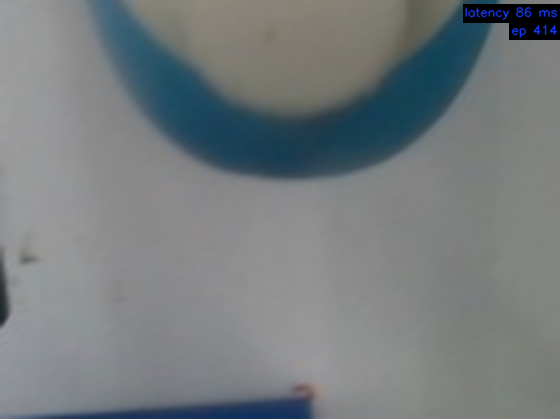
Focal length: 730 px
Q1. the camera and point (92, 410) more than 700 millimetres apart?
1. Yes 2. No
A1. 2. No

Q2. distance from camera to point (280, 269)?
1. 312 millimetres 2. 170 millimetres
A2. 1. 312 millimetres

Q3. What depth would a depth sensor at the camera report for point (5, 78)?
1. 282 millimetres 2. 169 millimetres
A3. 1. 282 millimetres

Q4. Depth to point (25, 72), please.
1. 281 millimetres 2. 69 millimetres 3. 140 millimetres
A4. 1. 281 millimetres

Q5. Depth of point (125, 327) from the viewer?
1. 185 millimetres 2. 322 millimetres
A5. 2. 322 millimetres

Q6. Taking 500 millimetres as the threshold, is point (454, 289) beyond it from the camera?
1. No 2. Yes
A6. 1. No

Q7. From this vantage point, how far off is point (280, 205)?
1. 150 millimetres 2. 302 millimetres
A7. 2. 302 millimetres

